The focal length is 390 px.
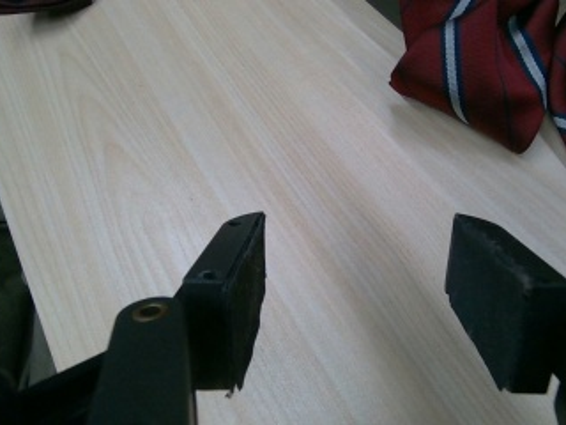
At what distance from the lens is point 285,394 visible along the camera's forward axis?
0.507 ft

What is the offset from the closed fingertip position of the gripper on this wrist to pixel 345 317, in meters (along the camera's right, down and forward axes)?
(0.006, 0.037, 0.045)

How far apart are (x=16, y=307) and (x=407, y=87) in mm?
287

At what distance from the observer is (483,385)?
0.441ft

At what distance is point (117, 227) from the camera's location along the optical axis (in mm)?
202

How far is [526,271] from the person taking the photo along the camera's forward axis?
6.7 cm

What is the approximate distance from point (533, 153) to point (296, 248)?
11.0cm

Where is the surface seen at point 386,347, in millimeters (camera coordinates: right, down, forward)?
(41, 53, 148)

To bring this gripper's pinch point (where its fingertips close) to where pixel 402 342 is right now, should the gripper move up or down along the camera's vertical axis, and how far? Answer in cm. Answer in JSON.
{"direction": "down", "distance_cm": 4.5}

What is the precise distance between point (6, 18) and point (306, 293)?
28.5 centimetres

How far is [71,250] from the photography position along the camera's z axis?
20.6 centimetres

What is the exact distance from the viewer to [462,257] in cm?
9.0

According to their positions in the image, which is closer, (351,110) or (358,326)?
(358,326)

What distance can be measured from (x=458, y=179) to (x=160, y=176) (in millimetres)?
146

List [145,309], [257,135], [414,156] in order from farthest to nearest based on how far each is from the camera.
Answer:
[257,135]
[414,156]
[145,309]

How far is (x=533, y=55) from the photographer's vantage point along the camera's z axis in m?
0.144

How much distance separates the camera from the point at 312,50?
20.1 cm

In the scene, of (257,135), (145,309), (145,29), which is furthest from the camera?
(145,29)

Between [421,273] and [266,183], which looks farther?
[266,183]

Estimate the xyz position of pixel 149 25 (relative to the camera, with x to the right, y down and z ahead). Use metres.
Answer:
(-0.080, -0.113, 0.241)

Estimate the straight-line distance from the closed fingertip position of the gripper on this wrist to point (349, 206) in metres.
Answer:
0.061

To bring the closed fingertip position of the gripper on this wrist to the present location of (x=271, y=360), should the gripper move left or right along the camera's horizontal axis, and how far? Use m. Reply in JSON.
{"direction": "left", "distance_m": 0.024}

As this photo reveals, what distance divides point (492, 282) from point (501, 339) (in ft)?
0.037

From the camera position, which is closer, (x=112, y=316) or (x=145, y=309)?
(x=145, y=309)

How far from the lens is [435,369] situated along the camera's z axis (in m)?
0.141

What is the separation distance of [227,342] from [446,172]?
0.420 ft

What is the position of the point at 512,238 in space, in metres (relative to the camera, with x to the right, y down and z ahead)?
(0.051, 0.006, 0.081)
